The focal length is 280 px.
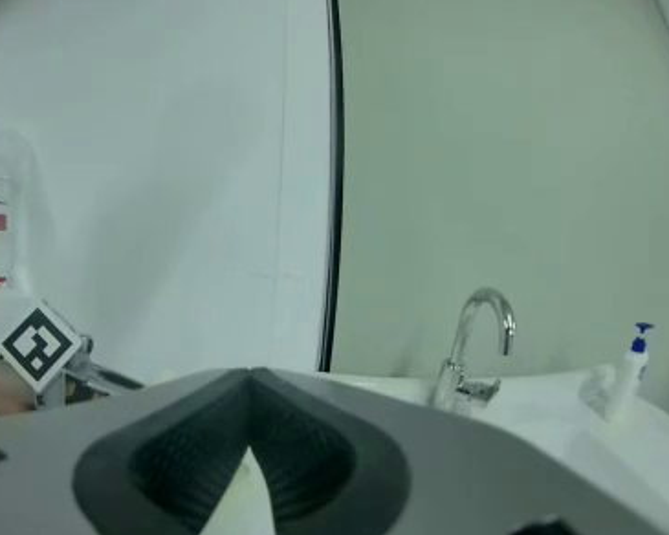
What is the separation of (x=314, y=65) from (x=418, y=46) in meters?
0.366

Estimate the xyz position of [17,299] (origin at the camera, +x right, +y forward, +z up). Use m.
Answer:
(-1.008, 0.529, -0.154)

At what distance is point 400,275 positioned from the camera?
28.14 inches

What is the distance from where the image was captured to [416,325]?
72.8 centimetres

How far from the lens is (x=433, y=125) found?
2.233ft

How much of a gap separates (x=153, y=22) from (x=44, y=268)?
85.8 centimetres

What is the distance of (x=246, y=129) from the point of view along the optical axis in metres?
0.526

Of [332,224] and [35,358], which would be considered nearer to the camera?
[35,358]

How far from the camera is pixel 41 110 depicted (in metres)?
0.505

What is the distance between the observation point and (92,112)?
20.15 inches

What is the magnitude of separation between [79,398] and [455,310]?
76.6cm

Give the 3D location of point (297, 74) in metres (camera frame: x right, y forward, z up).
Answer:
(-0.056, 0.514, 0.414)

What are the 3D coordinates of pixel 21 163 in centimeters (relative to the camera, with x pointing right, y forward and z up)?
(-105.4, 50.9, 33.9)

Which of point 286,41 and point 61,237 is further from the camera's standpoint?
point 61,237

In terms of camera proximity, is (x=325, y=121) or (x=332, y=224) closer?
(x=325, y=121)

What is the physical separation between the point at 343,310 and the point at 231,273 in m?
0.301

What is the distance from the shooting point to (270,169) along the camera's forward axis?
1.762 feet

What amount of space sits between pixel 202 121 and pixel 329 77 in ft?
0.987

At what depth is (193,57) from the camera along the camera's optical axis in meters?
0.501

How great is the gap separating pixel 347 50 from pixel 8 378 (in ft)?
3.133

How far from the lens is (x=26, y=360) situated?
0.146m
